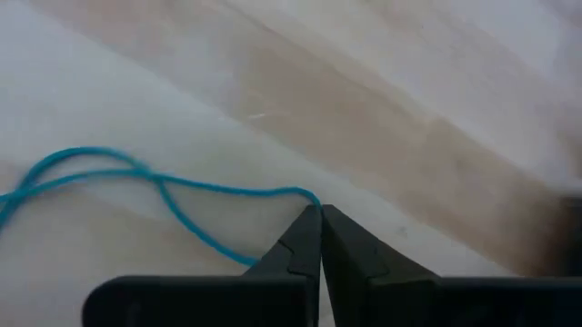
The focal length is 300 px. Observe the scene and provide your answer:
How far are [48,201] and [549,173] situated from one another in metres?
0.213

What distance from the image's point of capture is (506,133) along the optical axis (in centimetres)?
13.8

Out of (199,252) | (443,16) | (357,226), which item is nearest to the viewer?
(357,226)

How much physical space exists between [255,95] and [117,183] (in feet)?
0.186

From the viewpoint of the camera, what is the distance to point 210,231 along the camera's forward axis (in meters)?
0.107

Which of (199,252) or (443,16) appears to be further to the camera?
(443,16)

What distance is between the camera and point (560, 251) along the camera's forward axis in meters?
0.147

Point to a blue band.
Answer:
(150,174)

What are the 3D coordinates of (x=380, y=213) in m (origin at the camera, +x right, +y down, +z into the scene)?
(0.037, 0.020, 0.123)

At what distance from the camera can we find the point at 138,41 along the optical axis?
0.329 feet

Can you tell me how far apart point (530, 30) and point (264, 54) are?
5.12 inches

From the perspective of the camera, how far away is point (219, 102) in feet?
0.351

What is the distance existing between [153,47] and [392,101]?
0.308 feet

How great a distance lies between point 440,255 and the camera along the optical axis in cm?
13.1

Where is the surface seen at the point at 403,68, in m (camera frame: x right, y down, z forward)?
(0.047, -0.041, 0.124)

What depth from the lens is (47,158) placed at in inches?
3.73

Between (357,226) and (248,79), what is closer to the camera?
(357,226)

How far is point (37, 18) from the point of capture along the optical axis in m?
0.093
